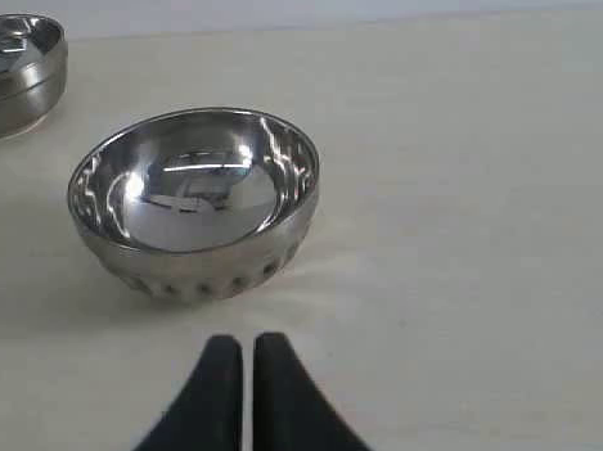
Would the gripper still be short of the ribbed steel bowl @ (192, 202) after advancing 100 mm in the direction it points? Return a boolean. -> true
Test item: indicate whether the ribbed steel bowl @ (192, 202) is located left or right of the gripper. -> left
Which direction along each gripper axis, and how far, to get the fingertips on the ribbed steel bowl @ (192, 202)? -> left: 31 mm, down: 51 mm, forward: 242 mm
